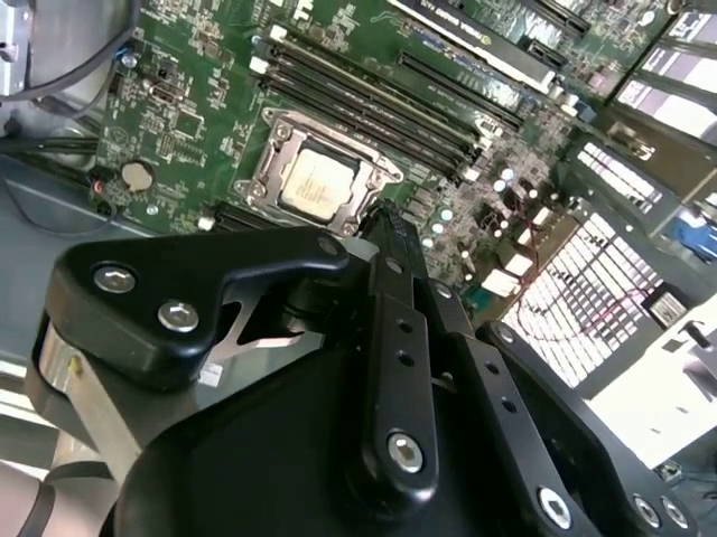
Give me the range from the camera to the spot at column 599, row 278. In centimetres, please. Roughly 26 centimetres.
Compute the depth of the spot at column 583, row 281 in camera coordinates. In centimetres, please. Around 27 centimetres.
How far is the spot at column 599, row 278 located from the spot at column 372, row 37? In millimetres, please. I'd say 195 millimetres.
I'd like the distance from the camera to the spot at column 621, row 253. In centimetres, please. The camera is 25 centimetres from the spot at column 621, row 253.
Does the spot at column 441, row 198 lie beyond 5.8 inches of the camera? yes
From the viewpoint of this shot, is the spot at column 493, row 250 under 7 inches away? no
